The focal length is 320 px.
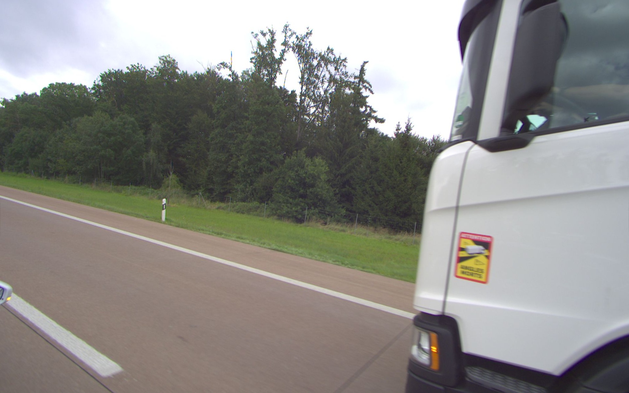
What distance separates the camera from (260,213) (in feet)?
126

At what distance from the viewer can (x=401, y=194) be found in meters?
35.9

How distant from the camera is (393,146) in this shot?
45.3m

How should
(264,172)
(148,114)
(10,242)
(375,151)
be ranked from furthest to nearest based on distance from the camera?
(148,114) > (264,172) > (375,151) > (10,242)

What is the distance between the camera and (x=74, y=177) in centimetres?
6065

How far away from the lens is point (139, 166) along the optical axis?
200 ft

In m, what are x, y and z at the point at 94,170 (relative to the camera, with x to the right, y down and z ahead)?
(-42.24, -6.46, 61.59)

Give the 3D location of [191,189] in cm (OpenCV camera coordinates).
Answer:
(-2304, -290, 5999)

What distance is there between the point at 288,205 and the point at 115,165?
3981cm

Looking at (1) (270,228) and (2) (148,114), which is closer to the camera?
(1) (270,228)

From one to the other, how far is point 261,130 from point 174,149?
3665 cm

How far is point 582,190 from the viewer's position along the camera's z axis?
159 cm

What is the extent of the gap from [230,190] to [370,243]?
37.7 meters

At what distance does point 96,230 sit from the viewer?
9.28m

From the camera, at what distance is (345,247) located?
18641 mm

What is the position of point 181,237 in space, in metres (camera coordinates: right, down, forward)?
(-4.21, 0.98, 10.10)

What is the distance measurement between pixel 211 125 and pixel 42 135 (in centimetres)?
4586

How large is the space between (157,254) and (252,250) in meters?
2.97

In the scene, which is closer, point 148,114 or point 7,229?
point 7,229

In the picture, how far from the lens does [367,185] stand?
40.0 meters

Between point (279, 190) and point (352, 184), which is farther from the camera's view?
point (352, 184)

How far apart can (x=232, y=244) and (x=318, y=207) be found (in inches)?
1066

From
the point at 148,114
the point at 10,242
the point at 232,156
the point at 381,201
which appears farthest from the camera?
the point at 148,114
